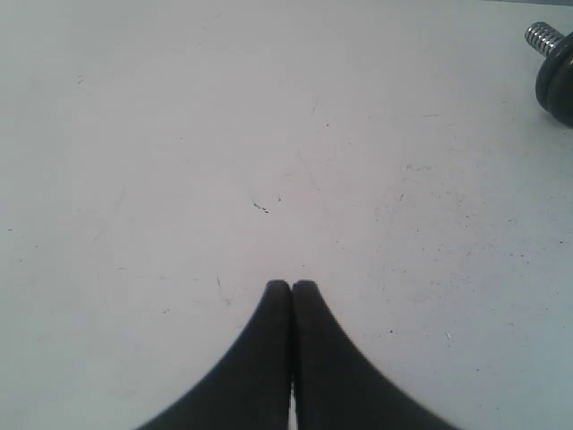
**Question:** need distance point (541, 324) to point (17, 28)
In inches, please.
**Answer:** About 23 in

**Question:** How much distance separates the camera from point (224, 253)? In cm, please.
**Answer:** About 30 cm

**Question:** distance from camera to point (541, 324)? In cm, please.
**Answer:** About 27 cm

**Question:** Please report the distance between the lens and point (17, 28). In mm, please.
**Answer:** About 515 mm

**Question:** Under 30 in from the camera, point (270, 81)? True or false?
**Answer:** True

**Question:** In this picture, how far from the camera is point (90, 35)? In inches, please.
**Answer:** About 20 in

